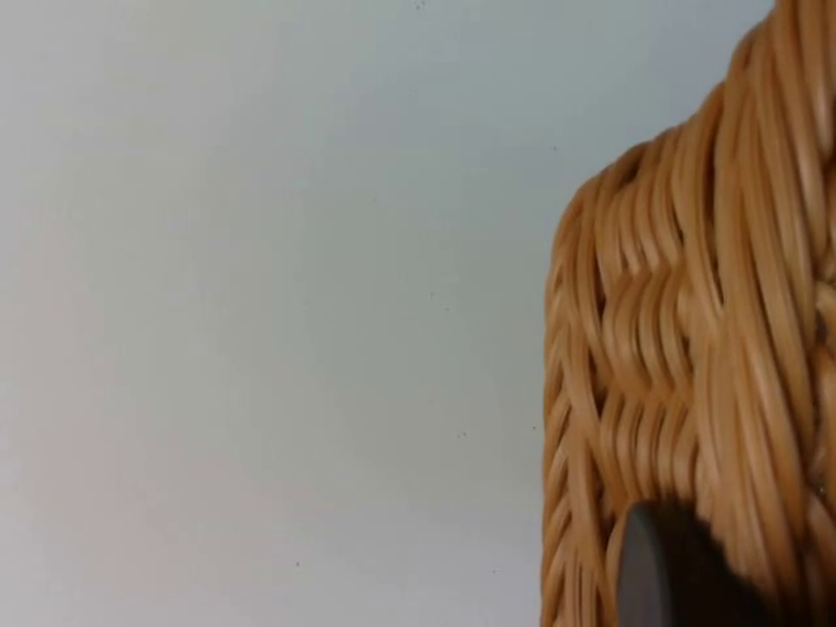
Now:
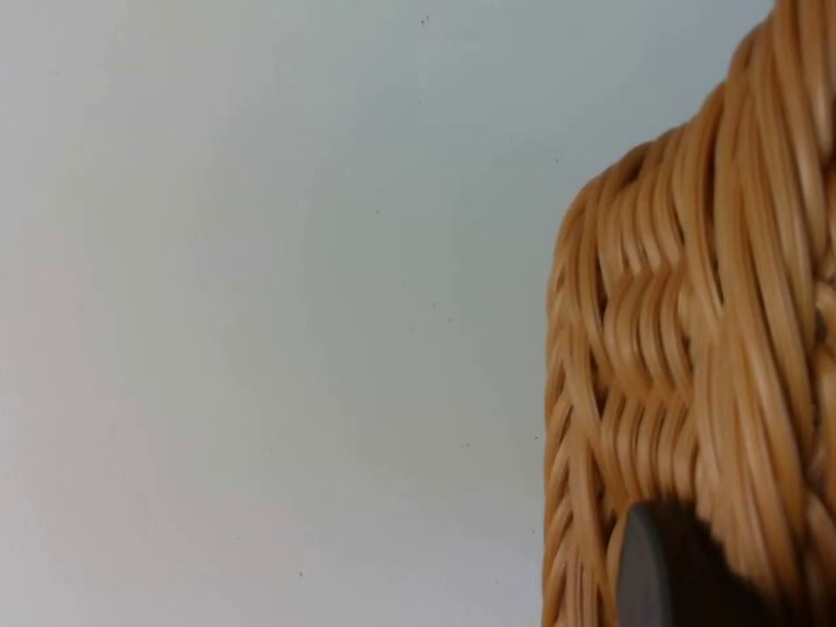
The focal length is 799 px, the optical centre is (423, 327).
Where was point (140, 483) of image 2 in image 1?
[131, 474]
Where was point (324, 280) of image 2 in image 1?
[316, 269]
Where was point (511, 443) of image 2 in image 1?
[504, 433]
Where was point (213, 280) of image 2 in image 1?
[204, 269]
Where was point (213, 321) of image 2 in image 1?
[204, 311]
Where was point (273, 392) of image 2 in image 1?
[265, 382]
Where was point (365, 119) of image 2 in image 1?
[357, 107]
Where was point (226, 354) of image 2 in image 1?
[218, 344]
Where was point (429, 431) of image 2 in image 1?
[422, 421]
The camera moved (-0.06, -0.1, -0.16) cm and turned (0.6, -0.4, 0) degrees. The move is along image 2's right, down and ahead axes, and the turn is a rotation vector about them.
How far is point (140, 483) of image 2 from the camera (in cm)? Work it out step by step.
Match in image 1: (131, 474)
Lens distortion: small
With the camera's turn undone = (131, 474) rotated by (-0.6, 0.4, 0) degrees = (137, 482)
Parallax in x = 137 − 140 = -3 px, too small to triangulate
Depth ≈ 30.6 cm
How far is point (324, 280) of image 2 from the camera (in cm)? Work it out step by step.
Match in image 1: (316, 269)
Lens distortion: small
With the camera's turn undone = (316, 269) rotated by (-0.6, 0.4, 0) degrees = (322, 277)
Parallax in y = 277 − 280 = -3 px, too small to triangulate
Depth ≈ 32.9 cm
